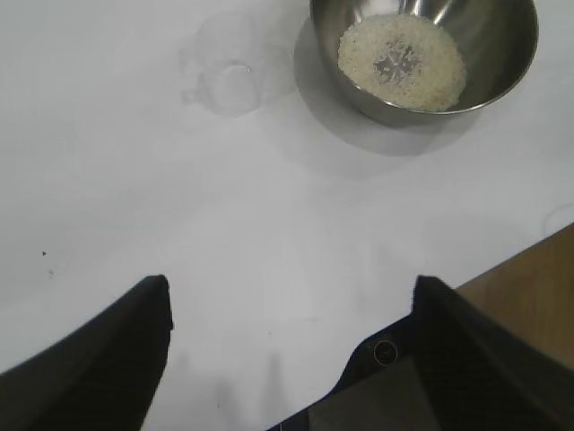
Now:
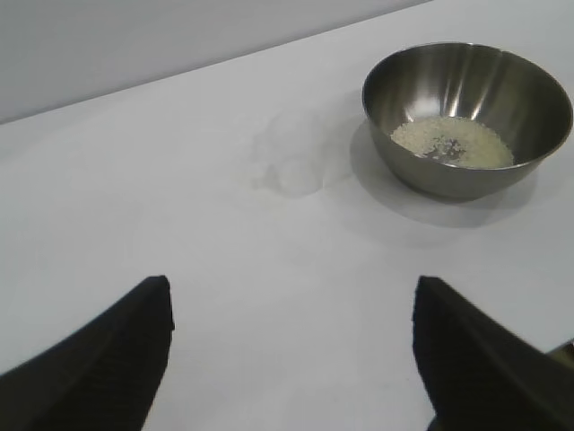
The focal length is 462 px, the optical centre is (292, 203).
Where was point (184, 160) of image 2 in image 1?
[98, 62]
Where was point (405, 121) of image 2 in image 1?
[357, 19]
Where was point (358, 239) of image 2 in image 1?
[298, 169]
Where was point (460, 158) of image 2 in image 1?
[412, 71]
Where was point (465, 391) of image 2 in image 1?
on the gripper
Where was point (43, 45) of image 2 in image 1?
out of view
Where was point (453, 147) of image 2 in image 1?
[406, 56]
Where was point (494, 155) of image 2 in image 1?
[448, 71]
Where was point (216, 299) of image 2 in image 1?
[150, 239]
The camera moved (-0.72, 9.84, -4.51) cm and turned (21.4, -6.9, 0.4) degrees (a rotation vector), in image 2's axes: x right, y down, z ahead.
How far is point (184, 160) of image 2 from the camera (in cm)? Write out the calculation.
Same point in image 1: (98, 62)
Lens distortion: small
Corrected for the turn = (98, 62) rotated by (-21.4, 6.9, -0.4) degrees = (167, 242)
Parallax in y = 242 - 160 = 82 px
Pixels from centre = 242 - 203 = 39 px
Depth = (focal length * move down - pixels from centre * move ahead) / parallax = (462 * 9.84 - 39 * (-4.51)) / 82 = (4546.08 - (-175.89)) / 82 = 4721.97 / 82 = 57.6 cm
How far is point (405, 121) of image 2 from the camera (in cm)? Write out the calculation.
Same point in image 1: (357, 19)
Lens distortion: small
Corrected for the turn = (357, 19) rotated by (-21.4, 6.9, -0.4) degrees = (408, 198)
Parallax in y = 198 - 121 = 77 px
Pixels from centre = 198 - 203 = -5 px
Depth = (focal length * move down - pixels from centre * move ahead) / parallax = (462 * 9.84 - (-5) * (-4.51)) / 77 = (4546.08 - 22.55) / 77 = 4523.53 / 77 = 58.7 cm
